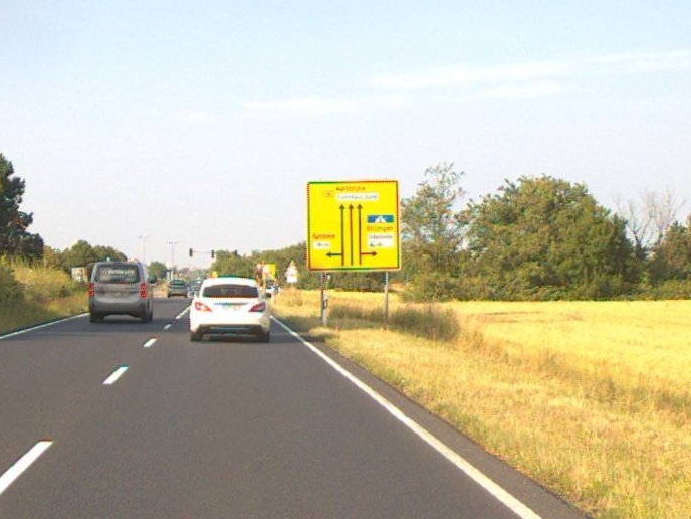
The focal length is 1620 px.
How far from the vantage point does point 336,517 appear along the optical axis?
33.9 ft

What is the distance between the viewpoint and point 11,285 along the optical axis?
5451 centimetres

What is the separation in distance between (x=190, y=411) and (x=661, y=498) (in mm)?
8456

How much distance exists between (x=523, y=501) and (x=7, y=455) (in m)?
4.74

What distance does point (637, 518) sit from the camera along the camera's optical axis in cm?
1037

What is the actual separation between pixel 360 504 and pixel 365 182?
50.6m

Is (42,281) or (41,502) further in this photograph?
(42,281)

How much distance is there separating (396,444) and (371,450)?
13.2 inches

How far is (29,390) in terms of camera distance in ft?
69.2

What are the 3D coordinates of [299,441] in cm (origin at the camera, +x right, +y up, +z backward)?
(-44, -163, -1532)

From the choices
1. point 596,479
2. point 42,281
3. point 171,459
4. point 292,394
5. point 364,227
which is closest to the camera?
point 596,479

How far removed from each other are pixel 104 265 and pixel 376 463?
1464 inches

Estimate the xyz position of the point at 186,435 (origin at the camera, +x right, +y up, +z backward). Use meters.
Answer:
(-1.54, -1.62, -15.66)

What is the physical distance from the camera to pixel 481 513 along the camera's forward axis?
10.7 m

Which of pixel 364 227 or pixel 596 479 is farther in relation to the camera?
pixel 364 227

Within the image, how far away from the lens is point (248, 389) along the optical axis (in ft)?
72.0

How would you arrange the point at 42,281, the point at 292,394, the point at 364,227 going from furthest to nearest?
the point at 42,281
the point at 364,227
the point at 292,394

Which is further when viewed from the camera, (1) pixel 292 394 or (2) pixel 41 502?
(1) pixel 292 394

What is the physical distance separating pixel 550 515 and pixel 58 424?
7.20 m

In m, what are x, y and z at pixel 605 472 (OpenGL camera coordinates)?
(1.98, -1.55, -12.54)

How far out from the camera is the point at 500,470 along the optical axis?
1293 centimetres

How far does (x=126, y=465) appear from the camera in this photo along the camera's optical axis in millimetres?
13161

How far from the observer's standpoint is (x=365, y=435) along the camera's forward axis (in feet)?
52.5
